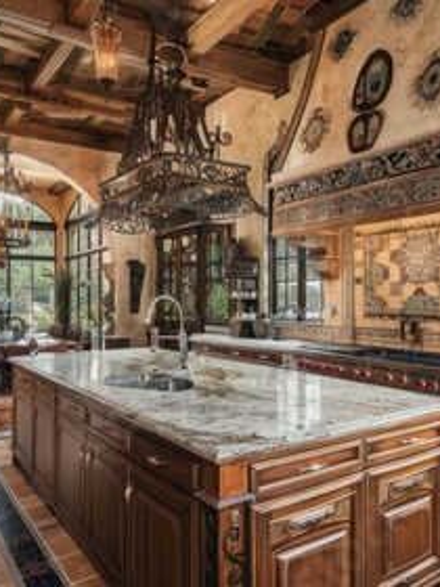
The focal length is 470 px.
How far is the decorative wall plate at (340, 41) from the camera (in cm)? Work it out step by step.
Endpoints: (351, 29), (331, 57)
Real size ≈ 31.4 cm
Apparent size = √((351 − 331)² + (57 − 29)²) = 34 px
Distance from the camera = focal length × real size ÷ apparent size = 470 × 31.4 ÷ 34 = 434.1 cm
